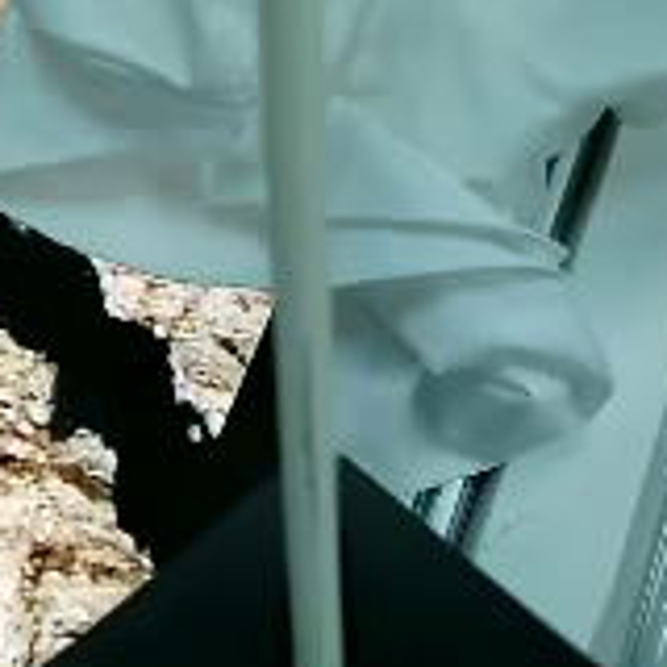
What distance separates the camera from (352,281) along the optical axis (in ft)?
1.147

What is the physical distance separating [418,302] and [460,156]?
2.14 inches

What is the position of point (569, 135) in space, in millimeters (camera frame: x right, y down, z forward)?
(91, -77, 394)

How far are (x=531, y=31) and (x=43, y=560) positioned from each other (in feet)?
0.827

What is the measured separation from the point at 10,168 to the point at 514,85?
0.591 feet

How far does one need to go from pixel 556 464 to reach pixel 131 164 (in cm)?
20.0

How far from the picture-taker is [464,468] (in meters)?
0.387

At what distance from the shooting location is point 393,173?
35.6 centimetres

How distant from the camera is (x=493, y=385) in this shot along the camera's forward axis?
1.188 ft

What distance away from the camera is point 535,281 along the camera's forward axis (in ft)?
1.145

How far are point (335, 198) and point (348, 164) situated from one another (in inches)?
0.50

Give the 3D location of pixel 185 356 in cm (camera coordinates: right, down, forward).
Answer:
(-5.3, 0.8, 35.8)

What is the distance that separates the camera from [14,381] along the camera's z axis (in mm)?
338

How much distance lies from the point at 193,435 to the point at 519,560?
135 millimetres

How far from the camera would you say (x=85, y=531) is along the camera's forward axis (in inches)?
13.27

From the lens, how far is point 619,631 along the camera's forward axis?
0.392 meters

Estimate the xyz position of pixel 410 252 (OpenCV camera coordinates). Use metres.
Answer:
(0.027, -0.028, 0.351)

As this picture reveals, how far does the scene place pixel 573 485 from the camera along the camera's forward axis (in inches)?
15.67
